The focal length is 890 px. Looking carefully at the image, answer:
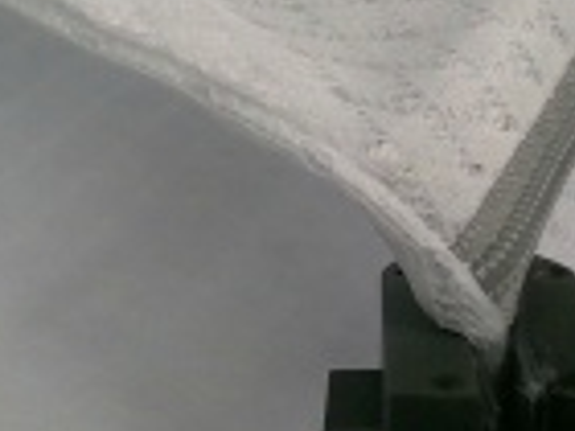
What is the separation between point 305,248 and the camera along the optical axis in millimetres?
131

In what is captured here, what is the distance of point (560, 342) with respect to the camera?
0.083m

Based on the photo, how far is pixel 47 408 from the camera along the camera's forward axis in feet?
0.370

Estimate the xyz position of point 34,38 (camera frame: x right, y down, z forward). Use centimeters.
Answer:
(-3.4, -2.4, 13.0)

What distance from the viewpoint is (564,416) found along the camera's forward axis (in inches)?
2.90

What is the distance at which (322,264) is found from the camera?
0.429 ft

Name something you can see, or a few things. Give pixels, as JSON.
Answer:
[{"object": "zipper", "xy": [568, 129]}]

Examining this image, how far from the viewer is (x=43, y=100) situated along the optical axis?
0.129 metres

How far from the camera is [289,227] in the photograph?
132 mm

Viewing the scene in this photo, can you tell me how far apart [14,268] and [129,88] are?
31 mm

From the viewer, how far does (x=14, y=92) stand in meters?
0.128

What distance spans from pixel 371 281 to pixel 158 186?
3.3 centimetres

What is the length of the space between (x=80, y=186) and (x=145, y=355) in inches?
0.98

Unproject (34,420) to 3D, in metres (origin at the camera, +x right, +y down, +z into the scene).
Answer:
(-0.031, 0.026, 0.112)
